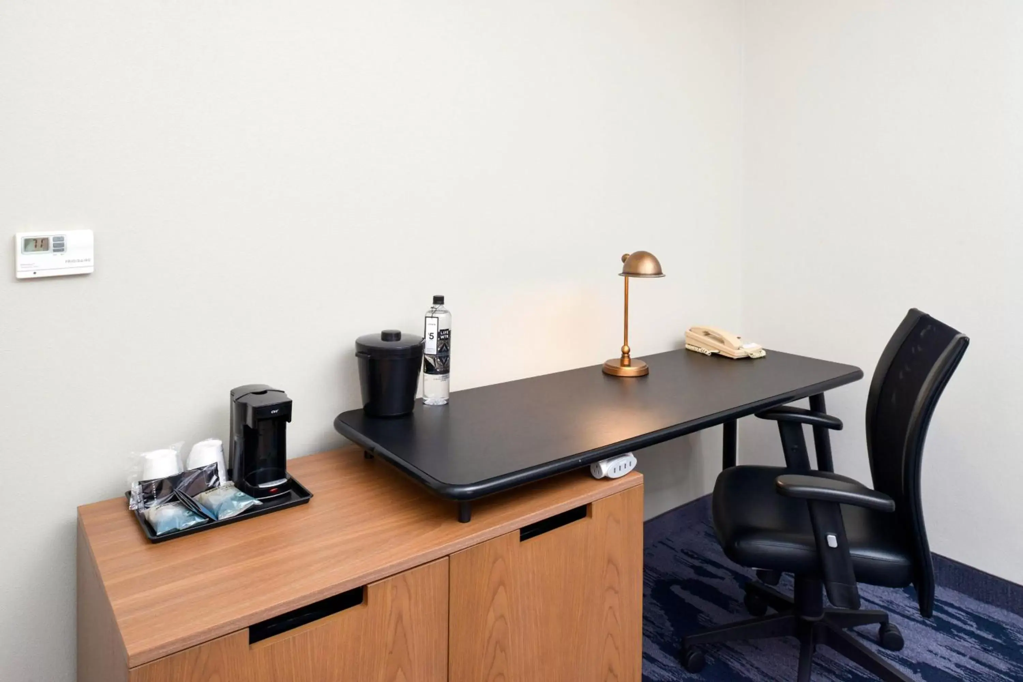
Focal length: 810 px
The range from the camera to the black serving tray at (250, 512) is 1.63 metres.
The beige telephone at (720, 343) and the plastic water bottle at (437, 354) differ in depth, and the closer of them is the plastic water bottle.
In camera coordinates, the chair seat cushion at (791, 530) has a depth of 1.99 metres.
Between the black coffee maker at (259, 441) and the brass desk lamp at (632, 270), the one more in the foreground is the black coffee maker.
The real-world distance between the brass desk lamp at (632, 270) and the black coffee maker at (259, 441) is approximately 1.13 metres.
Measured point to point, the beige telephone at (720, 343) and the chair seat cushion at (791, 530) are 0.84 metres apart.
Point (983, 444) appears at a camera distance of 2.48 metres.
The distance from the camera to point (181, 346) comes out to 1.79 metres.
